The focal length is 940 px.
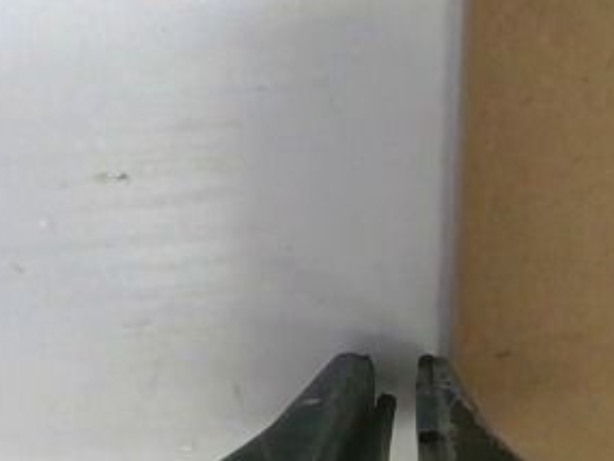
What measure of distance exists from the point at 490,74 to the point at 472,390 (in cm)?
5.2

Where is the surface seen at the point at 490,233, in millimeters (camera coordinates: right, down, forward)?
(28, 1, 138)

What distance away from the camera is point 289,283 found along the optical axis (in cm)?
14.3

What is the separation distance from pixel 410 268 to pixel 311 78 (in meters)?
0.03

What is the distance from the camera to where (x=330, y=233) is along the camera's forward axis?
0.14m

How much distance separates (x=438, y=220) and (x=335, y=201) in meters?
0.01

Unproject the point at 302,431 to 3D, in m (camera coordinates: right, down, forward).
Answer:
(0.000, 0.023, 0.106)

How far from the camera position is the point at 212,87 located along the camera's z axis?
132mm

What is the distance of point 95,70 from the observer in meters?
0.13

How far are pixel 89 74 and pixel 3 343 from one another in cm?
4.7

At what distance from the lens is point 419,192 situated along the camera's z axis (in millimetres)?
135

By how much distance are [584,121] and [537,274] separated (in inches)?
0.98

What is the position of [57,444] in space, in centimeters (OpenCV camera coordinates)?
(-4.1, 3.6, 15.9)

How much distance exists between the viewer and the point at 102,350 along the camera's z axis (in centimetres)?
15.1

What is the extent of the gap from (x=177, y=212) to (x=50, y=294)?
0.081 feet

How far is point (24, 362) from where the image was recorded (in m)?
0.15

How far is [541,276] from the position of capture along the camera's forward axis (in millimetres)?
140

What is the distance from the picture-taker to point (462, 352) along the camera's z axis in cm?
14.6
